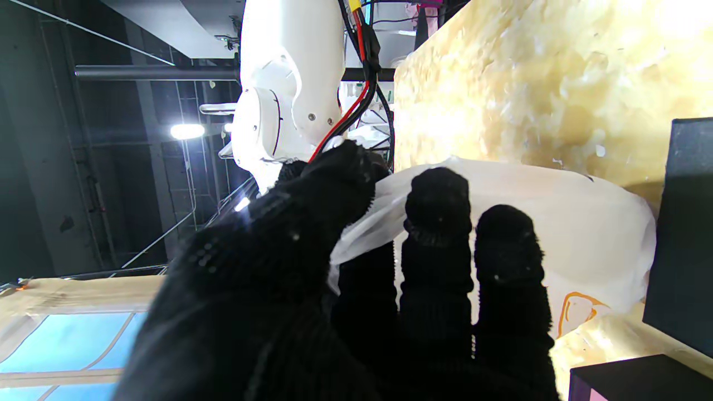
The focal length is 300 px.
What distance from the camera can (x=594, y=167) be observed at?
0.25 meters

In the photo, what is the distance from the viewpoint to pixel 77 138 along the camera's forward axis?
124.26 inches

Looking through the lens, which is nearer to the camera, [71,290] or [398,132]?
[398,132]

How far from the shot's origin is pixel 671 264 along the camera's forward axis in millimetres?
179

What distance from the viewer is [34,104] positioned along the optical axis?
2.72 meters

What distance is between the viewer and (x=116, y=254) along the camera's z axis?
3641 mm

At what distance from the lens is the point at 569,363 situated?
0.955 ft

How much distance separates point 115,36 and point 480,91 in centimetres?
449.9

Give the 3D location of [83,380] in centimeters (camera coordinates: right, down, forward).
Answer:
(-55.0, 35.5, 60.8)

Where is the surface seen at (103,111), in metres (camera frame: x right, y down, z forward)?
(-2.854, -1.076, 3.430)

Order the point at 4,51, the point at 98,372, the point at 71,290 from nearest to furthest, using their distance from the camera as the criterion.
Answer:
the point at 98,372 → the point at 71,290 → the point at 4,51

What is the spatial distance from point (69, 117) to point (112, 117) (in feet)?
1.63

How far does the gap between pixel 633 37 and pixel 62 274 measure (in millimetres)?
4157

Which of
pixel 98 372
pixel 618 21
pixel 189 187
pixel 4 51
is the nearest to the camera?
pixel 618 21

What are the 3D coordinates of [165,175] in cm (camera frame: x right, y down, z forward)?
(-262.0, -42.4, 422.4)

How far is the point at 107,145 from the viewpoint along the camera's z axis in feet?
11.50

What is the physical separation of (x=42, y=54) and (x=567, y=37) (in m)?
4.19

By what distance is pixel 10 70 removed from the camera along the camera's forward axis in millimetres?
2527

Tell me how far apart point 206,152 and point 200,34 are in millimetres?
4312

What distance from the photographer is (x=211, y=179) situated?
4.75m

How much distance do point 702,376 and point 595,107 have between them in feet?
0.66

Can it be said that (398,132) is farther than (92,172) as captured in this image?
No

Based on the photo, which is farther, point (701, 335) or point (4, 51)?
point (4, 51)
